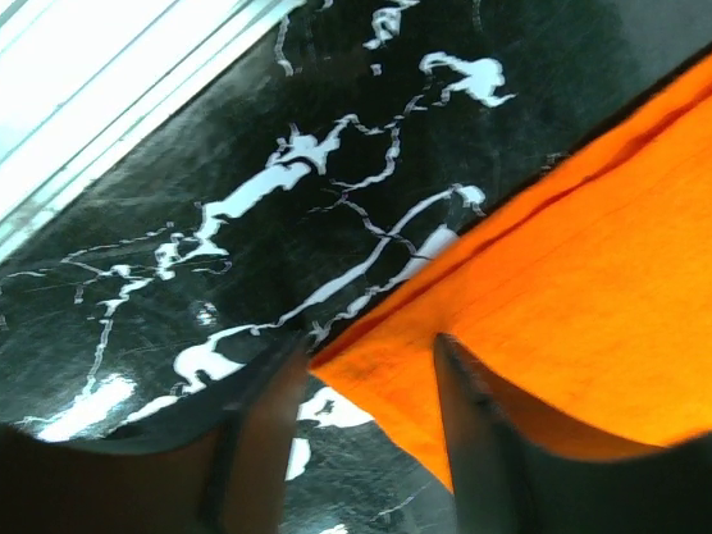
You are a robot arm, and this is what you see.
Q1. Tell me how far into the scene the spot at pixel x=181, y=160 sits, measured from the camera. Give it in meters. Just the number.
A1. 0.125

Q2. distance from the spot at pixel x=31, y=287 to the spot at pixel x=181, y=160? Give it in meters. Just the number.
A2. 0.055

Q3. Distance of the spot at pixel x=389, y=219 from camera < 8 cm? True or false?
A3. false

